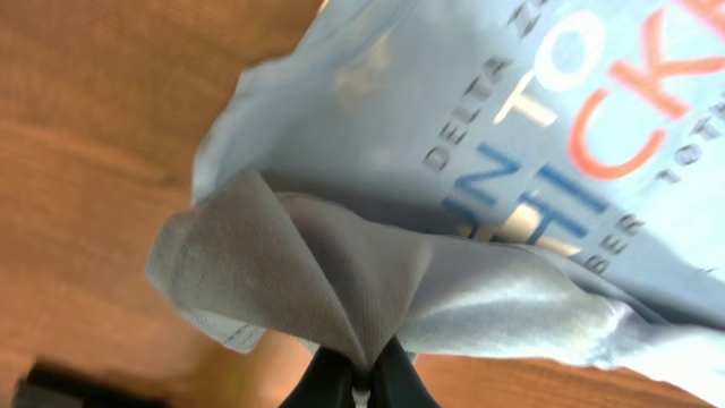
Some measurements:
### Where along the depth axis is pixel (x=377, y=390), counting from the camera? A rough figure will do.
approximately 6 centimetres

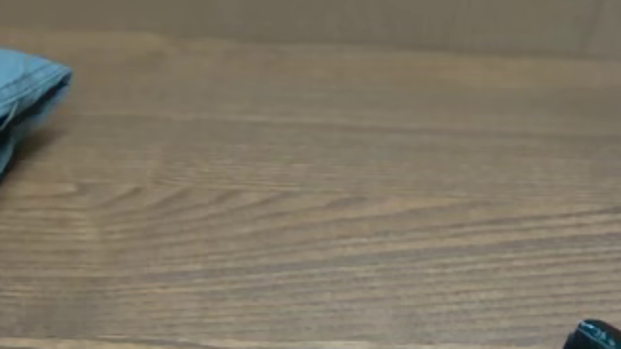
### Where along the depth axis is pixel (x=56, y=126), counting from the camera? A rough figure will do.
approximately 44 centimetres

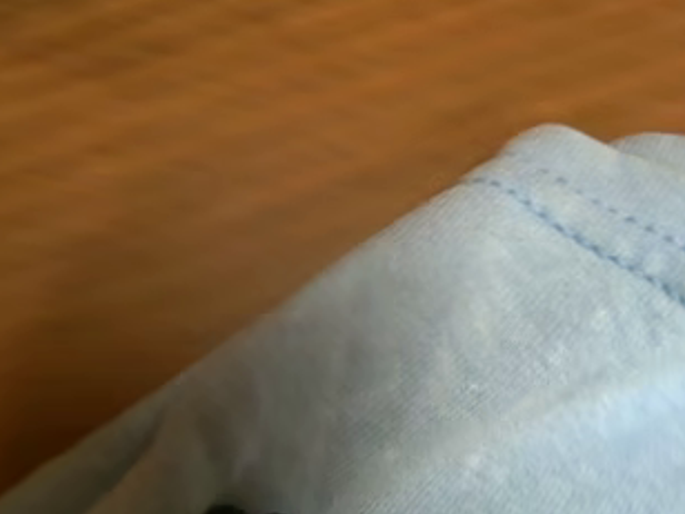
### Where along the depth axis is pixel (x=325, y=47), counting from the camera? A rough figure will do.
approximately 13 centimetres

